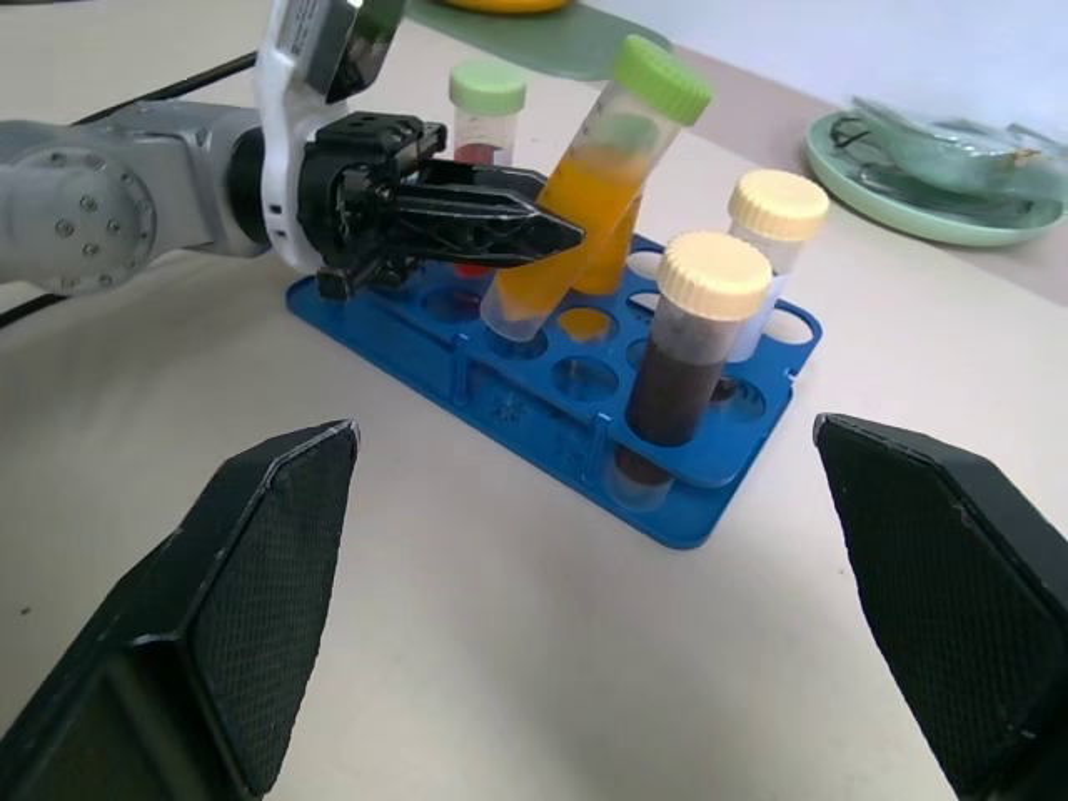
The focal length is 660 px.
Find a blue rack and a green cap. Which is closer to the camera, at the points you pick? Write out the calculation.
Blue rack: pixel (546, 396), depth ≈ 25.8 cm
Green cap: pixel (658, 79), depth ≈ 20.7 cm
Compare the depths: 20.7 < 25.8
Answer: green cap
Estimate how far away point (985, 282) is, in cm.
43.8
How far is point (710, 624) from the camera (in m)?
0.242
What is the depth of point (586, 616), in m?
0.238
